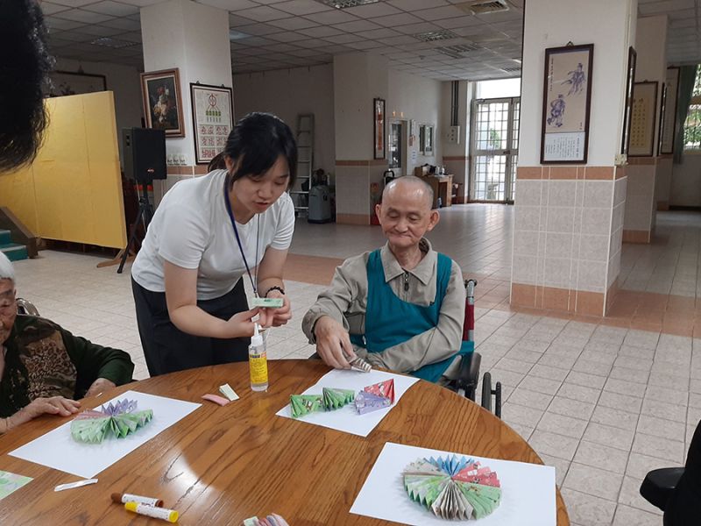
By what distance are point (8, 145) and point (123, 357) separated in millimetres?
1145

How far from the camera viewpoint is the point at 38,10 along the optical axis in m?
0.73

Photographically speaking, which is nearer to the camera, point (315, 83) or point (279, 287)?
point (279, 287)

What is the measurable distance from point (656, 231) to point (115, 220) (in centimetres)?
860

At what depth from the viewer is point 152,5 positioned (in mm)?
6246

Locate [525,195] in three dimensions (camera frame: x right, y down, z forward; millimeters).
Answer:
(1510, -587, 4496)

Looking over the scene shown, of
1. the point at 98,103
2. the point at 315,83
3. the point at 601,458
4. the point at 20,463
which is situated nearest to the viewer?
the point at 20,463

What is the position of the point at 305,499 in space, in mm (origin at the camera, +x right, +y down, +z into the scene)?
(-84, 440, 969)

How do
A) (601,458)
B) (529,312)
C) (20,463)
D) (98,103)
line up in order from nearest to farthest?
(20,463) < (601,458) < (529,312) < (98,103)

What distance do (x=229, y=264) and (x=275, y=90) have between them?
1062 centimetres

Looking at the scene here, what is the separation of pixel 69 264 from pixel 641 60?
832cm

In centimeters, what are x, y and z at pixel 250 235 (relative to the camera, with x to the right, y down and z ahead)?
(-34, -9, 177)

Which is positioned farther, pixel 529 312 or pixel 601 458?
pixel 529 312

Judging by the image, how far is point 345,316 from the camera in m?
1.90

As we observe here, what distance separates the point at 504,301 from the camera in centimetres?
486

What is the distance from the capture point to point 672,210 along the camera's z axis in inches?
474

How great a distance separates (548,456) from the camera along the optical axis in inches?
92.4

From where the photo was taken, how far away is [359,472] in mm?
1056

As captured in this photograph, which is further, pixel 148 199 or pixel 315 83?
pixel 315 83

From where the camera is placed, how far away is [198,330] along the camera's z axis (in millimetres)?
1539

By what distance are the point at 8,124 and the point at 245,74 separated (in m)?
12.1

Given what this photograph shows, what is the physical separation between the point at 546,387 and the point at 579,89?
2.49m

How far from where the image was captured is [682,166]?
12.0 metres
